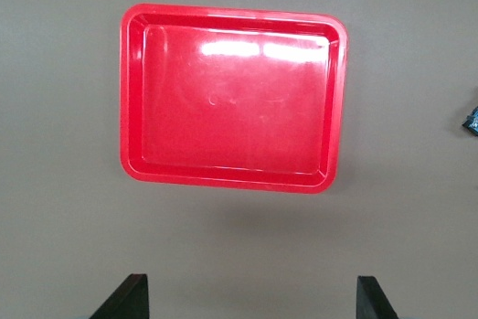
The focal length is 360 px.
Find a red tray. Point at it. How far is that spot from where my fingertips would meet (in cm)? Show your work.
Where the fingertips would meet: at (253, 283), depth ≈ 16.4 cm
Red tray: at (231, 92), depth ≈ 55.0 cm
Ahead = object depth - fingertip depth = 55.0 - 16.4 = 38.6 cm
Right of the fingertips ≈ -5.8 cm
Down from the fingertips ≈ -15.0 cm
Straight-line distance = √(ahead² + right² + down²) = √(38.6² + (-5.8)² + (-15.0)²) = 41.8 cm
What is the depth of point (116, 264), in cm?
60.0
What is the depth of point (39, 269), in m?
0.605
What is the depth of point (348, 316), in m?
0.602
